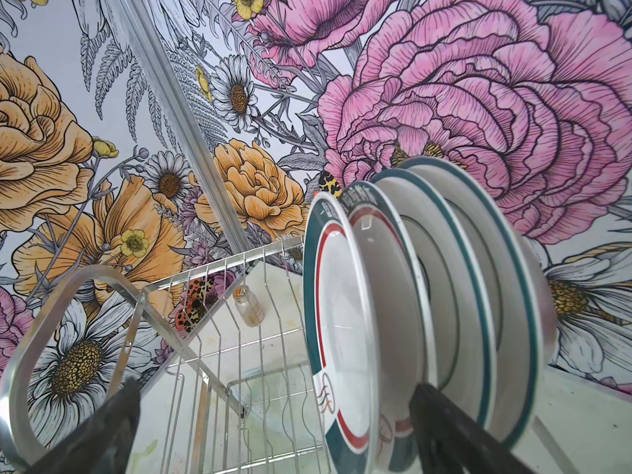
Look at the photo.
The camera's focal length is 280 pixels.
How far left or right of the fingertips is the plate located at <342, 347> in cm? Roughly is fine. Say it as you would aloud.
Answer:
Right five centimetres
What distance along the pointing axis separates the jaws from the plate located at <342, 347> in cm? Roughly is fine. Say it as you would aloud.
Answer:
Eight centimetres
